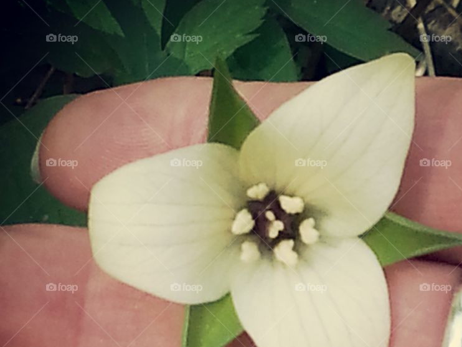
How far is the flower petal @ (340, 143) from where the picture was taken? about 11.3 cm
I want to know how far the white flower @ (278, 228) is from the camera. about 11.9 cm
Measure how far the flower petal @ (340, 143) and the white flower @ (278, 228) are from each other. about 1.3 cm
